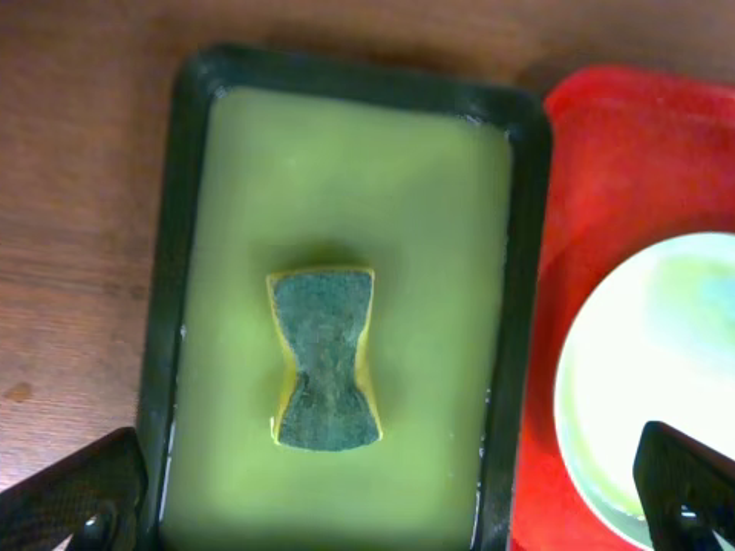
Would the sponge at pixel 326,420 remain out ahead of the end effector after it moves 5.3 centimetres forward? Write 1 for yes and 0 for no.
1

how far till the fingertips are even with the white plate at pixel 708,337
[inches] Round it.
Approximately 7 inches.

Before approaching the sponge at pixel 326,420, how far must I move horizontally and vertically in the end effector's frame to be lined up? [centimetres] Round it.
Left: 3 centimetres, then down: 10 centimetres.

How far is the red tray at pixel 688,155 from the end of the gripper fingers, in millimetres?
Approximately 297 millimetres.

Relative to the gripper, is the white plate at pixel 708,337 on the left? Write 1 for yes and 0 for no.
0

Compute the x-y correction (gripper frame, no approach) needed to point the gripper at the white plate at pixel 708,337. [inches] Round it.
Right: 8 inches, then down: 4 inches.

